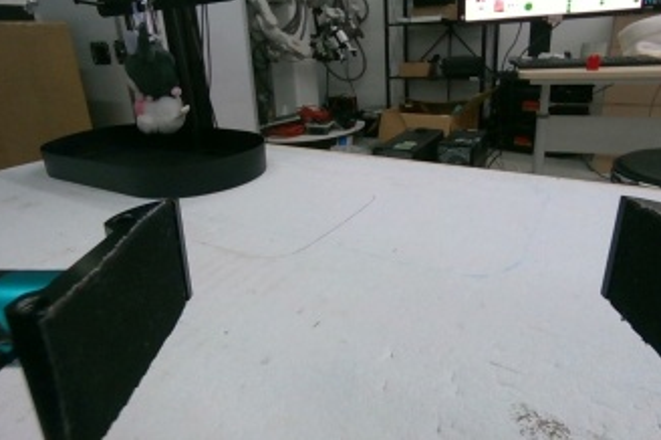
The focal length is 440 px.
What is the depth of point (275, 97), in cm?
319.1
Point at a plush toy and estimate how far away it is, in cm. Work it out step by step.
Pixel: (152, 65)
Opposite edges: (145, 24), (165, 131)
Size in the image = √((165 − 145)² + (131 − 24)²) = 109 px
True size ≈ 12.0 cm
Distance = focal length × true size ÷ size in the image = 440 × 12.0 ÷ 109 = 48.4 cm
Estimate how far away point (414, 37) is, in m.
3.237
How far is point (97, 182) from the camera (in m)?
0.440
